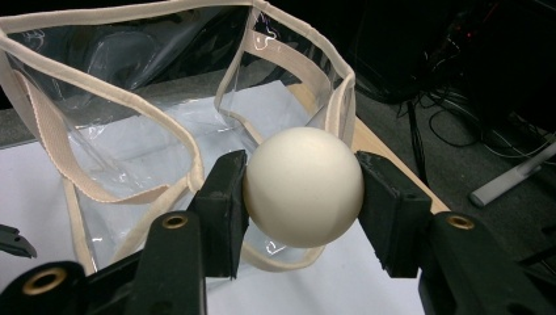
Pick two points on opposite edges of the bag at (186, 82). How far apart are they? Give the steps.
Actual span ≈ 24.7 cm
Edge pixels: (44, 146), (311, 28)
Apparent span = √((311 − 44)² + (146 − 28)²) = 292 px
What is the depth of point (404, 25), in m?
1.328
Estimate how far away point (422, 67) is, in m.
1.526
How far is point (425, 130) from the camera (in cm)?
146.1
